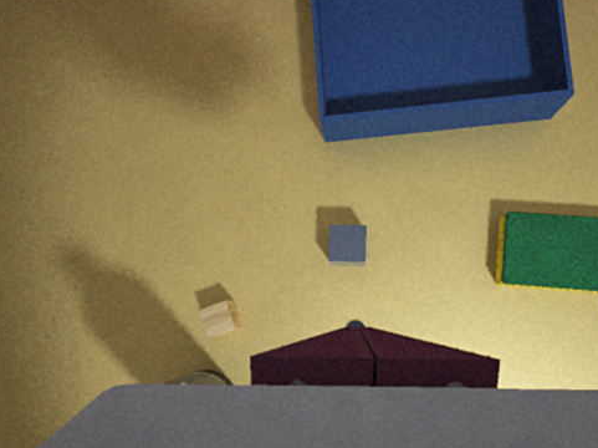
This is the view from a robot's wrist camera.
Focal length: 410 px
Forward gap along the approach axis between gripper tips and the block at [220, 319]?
228 millimeters in the pointing direction.
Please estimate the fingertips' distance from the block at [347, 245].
Approximately 231 millimeters.
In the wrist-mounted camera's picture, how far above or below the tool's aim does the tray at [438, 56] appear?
About 189 millimeters up.
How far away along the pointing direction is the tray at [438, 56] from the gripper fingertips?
About 309 millimeters.
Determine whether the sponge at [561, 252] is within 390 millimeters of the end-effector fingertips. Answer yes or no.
yes
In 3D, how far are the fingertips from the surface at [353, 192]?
I estimate 286 millimeters.
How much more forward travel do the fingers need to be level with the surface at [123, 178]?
That'd be 305 millimeters.
